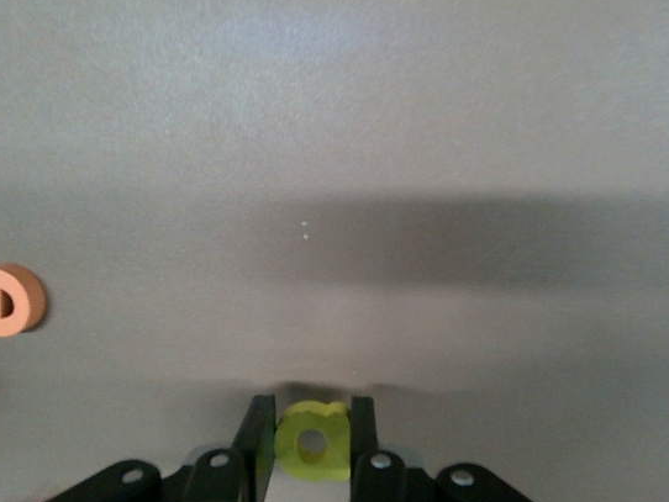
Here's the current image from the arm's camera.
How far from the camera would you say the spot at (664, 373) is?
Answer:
16.1 centimeters.
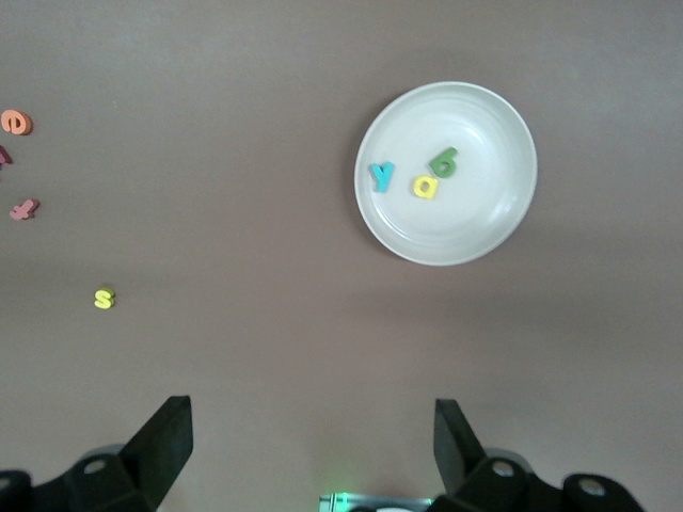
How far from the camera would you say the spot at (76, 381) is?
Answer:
56.0 centimeters.
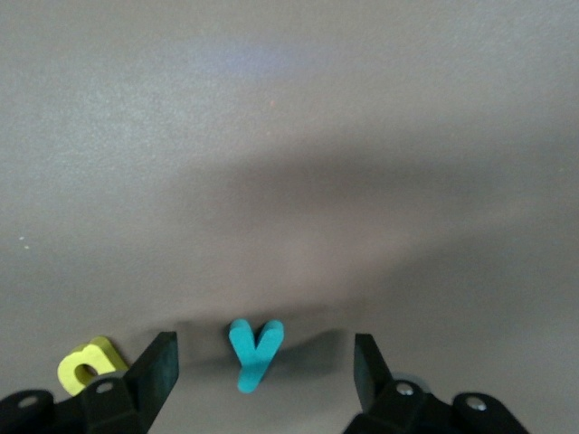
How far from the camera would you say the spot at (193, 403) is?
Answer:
16.7 centimeters.
